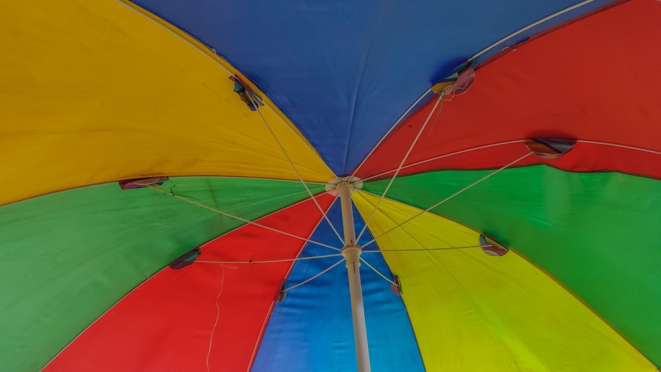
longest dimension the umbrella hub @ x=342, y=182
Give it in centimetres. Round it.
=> It's 8 cm long.
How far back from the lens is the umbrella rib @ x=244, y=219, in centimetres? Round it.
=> I'd say 137 cm.
